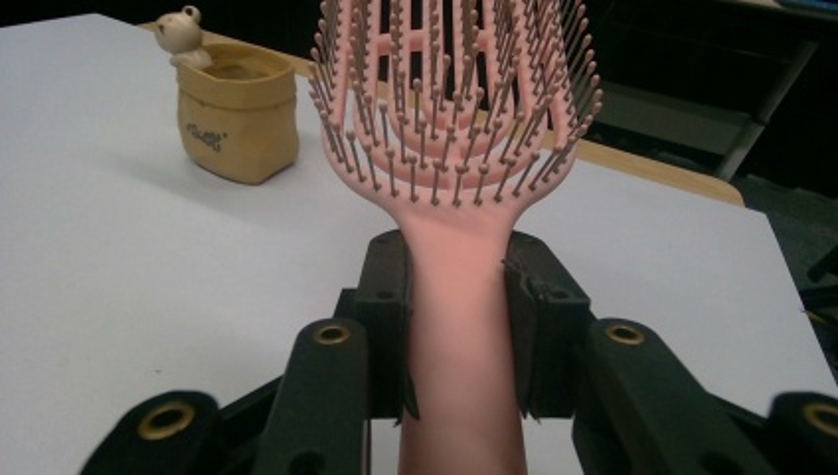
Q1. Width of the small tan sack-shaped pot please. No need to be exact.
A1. Roughly 8 centimetres

